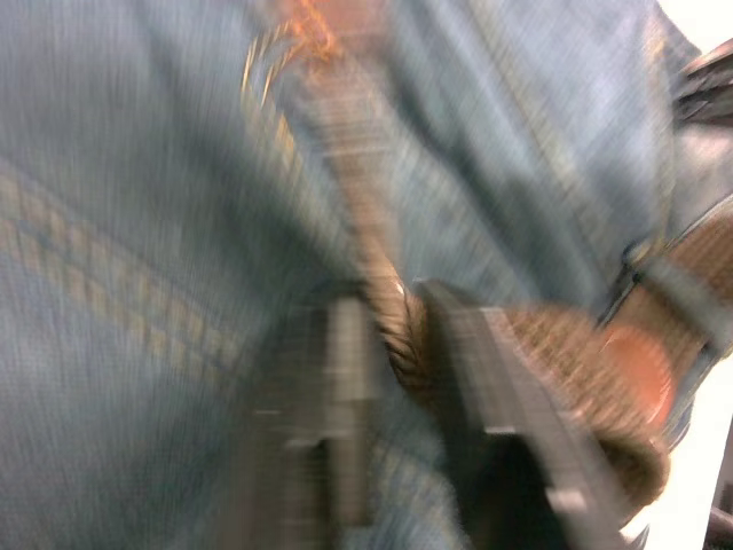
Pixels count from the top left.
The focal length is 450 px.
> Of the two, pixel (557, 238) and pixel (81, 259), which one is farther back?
pixel (557, 238)
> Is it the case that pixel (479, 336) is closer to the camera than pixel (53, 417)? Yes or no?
yes
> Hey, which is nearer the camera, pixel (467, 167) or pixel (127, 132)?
pixel (127, 132)
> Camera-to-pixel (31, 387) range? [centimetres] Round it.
9cm
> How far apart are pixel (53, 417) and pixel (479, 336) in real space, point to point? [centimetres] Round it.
9cm
